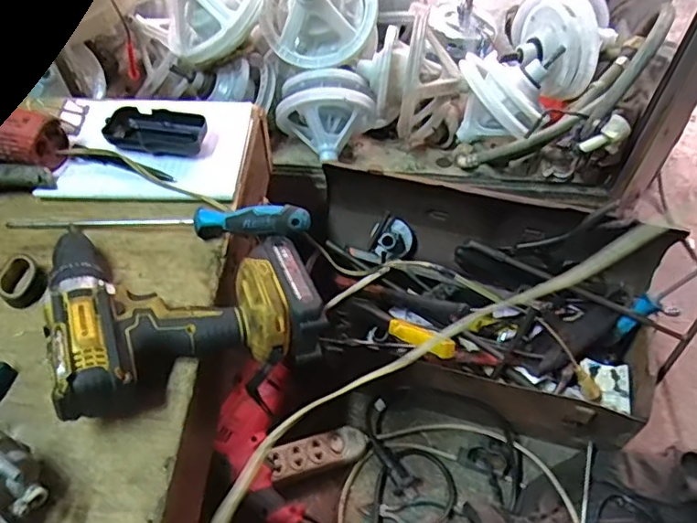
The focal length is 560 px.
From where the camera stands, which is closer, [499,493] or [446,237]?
[499,493]

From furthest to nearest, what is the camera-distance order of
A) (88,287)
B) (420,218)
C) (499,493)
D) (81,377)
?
(420,218), (499,493), (88,287), (81,377)

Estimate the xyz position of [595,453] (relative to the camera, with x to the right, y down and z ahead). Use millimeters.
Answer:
(314, 246, 718)

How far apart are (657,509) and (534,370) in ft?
0.69

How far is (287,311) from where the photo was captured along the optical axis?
0.48 meters

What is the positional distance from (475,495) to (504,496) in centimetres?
3.7

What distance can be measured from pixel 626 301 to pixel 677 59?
1.002 feet

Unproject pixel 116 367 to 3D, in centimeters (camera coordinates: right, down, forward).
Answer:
(-17.4, 7.9, 42.2)

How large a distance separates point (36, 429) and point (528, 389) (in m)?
0.53

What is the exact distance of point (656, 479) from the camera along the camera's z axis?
68.6 cm

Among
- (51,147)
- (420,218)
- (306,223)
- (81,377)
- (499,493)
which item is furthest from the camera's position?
(420,218)

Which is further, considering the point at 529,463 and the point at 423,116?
the point at 423,116

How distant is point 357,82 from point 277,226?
333 millimetres

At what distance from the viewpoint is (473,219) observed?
79.5cm

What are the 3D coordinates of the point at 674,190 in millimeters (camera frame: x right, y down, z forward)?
(617, -134, 1065)

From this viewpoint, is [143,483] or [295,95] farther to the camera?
[295,95]

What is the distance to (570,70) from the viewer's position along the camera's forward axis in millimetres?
774

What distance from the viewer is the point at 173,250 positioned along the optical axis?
562mm

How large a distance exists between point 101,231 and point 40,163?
10.6cm

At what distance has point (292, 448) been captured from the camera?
2.435ft

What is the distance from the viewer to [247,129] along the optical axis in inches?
25.73

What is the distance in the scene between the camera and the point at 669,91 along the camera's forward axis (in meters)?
0.66

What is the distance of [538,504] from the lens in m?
0.69
